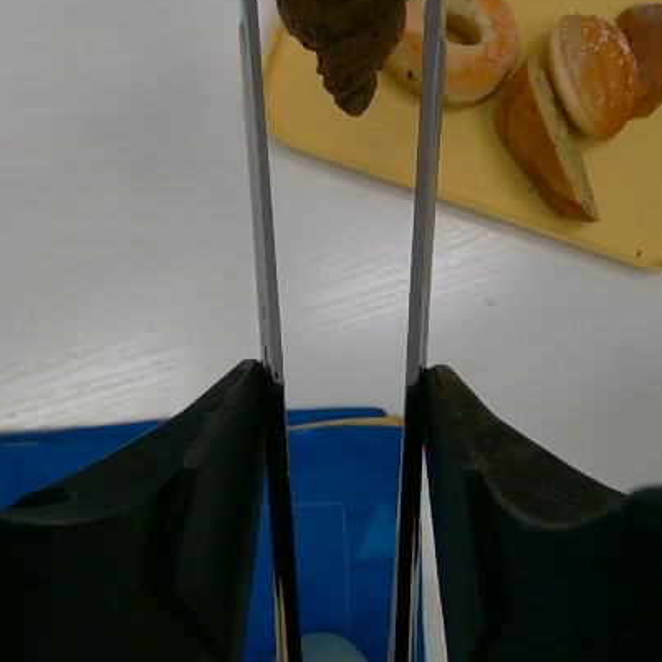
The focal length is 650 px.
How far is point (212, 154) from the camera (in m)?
0.380
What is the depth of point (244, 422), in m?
0.105
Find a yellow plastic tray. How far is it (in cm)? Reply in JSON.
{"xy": [651, 176], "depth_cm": 44.0}
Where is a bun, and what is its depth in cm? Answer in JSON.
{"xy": [588, 52], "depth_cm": 38.6}
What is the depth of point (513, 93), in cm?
38.7
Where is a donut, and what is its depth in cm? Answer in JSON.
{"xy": [480, 23], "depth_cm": 38.7}
